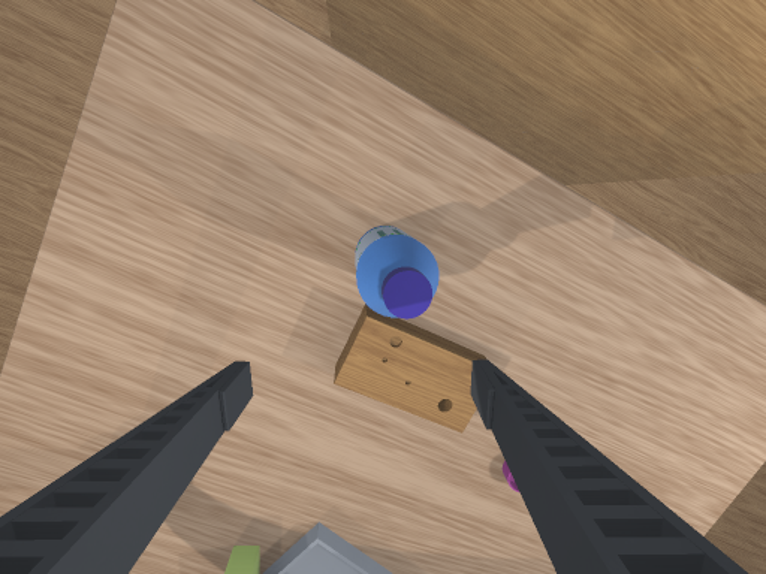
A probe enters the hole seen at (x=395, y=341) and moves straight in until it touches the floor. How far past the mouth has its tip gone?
0.6 centimetres.
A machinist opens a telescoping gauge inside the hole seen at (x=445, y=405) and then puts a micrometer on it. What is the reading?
1.5 centimetres.
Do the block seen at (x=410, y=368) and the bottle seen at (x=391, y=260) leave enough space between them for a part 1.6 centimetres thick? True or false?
True.
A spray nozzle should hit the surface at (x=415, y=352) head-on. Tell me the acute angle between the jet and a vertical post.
0°.
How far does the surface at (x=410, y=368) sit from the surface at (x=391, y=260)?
15.4 centimetres.
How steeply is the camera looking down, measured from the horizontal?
75°.
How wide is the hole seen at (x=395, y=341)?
1.2 centimetres.
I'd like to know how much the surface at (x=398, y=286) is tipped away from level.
1°.
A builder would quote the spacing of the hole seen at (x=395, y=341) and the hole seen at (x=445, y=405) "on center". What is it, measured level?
8.8 centimetres.
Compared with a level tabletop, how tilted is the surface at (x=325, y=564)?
0°.
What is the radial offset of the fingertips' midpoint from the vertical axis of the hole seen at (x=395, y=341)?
7.4 centimetres.
